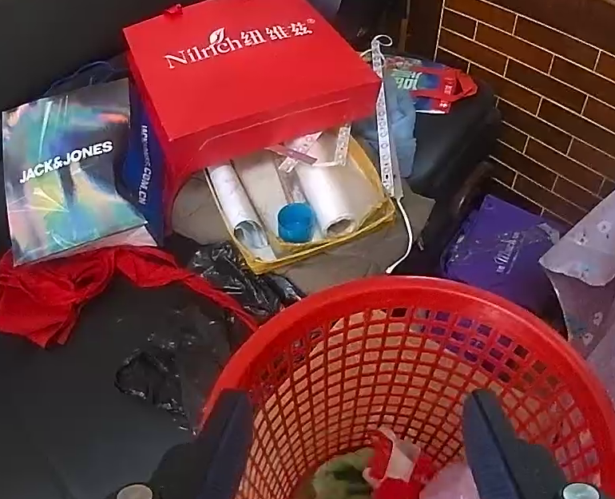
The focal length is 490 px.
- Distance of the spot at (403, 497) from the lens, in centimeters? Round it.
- 28 centimeters.
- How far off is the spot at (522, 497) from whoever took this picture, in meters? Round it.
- 0.07 meters.
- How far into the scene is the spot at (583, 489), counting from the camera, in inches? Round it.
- 3 inches.
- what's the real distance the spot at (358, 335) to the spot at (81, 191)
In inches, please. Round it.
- 22 inches.
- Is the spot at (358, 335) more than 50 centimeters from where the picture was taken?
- No.
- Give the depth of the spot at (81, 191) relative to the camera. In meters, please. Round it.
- 0.68 meters.
